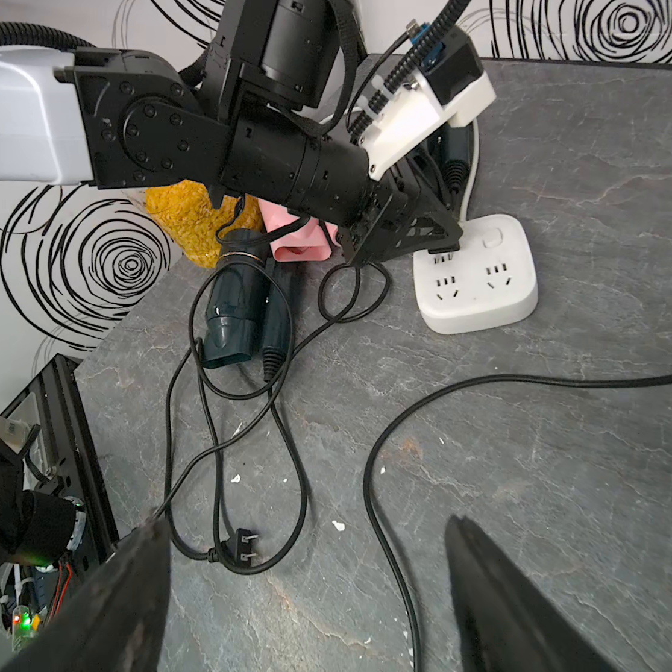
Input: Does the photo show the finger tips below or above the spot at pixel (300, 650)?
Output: above
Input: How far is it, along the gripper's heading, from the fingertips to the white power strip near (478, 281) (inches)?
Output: 10.1 in
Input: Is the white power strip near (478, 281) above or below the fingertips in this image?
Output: above
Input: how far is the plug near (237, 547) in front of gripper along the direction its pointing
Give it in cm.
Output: 16.0 cm
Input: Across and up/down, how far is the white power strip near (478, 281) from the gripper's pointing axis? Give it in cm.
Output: right: 14.3 cm, down: 4.7 cm
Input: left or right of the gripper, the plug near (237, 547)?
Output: left
